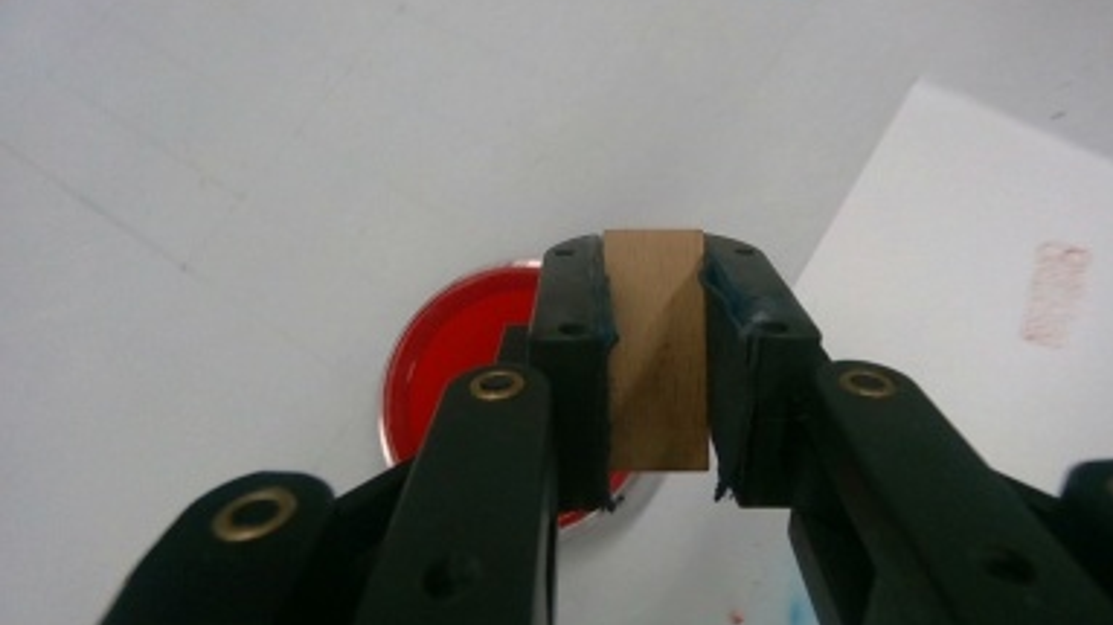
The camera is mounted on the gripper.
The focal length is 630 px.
Suppose a camera move to centre the faint red imprint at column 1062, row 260 is too large. Which side of centre will the faint red imprint end up on, left or right?
Options: left | right

left

If the image were rotated 180 degrees, which side of the small wooden block at column 652, row 257 would the faint red imprint be on, right or left?
Options: right | left

left

Moving straight at a fixed speed, which of the faint red imprint or the small wooden block at column 652, row 257 would take the camera fewer seconds to touch?
Options: the small wooden block | the faint red imprint

the small wooden block

